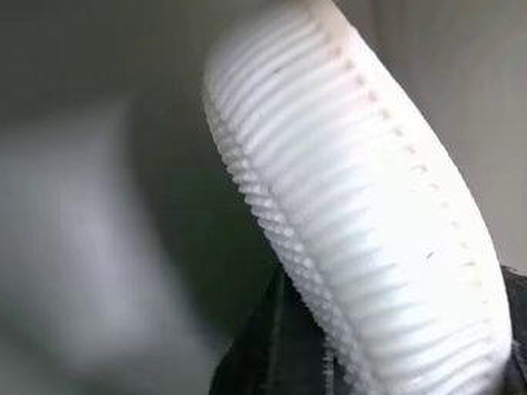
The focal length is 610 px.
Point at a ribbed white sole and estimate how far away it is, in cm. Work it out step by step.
Pixel: (355, 194)
Edges: (295, 283), (474, 204)
Size in the image = sqrt((474 - 295)**2 + (283 - 204)**2) = 196 px
Physical size ~ 2.1 cm
Distance from the camera = focal length * physical size / size in the image = 610 * 2.1 / 196 = 6.5 cm
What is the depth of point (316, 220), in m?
0.061
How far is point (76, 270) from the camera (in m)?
0.100
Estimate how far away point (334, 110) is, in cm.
6.1
